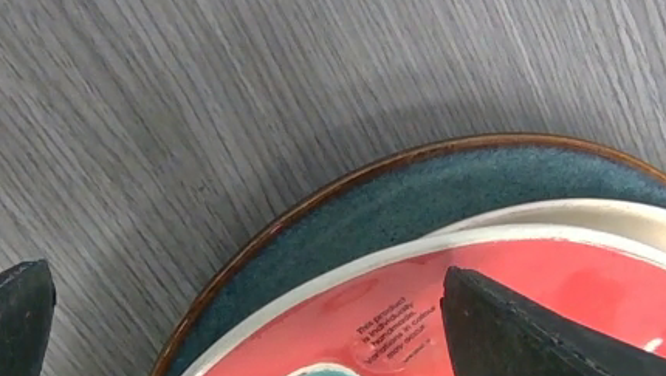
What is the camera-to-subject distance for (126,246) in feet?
0.594

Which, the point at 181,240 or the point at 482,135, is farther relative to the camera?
the point at 482,135

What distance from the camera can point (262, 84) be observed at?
0.185 metres

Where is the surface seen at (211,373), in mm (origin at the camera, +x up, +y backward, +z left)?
(-42, -147, 28)

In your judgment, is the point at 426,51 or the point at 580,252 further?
the point at 426,51

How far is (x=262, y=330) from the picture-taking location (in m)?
0.155

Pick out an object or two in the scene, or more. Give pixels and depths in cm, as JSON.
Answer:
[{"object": "dark plate", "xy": [405, 191], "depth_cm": 17.4}]

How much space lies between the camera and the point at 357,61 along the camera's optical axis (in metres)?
0.193

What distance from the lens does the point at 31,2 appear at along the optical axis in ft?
0.531

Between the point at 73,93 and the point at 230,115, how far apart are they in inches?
1.66

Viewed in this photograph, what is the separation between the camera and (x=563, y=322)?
0.111 metres

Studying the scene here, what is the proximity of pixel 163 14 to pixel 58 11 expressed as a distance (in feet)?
0.088

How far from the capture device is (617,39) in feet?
0.723

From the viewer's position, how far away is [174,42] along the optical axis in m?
0.175

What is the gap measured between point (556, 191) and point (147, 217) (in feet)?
0.375

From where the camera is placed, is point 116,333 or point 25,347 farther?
point 116,333

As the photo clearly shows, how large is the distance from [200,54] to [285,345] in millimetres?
80

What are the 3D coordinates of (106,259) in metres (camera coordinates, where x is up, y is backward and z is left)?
(-0.020, -0.180, 0.063)
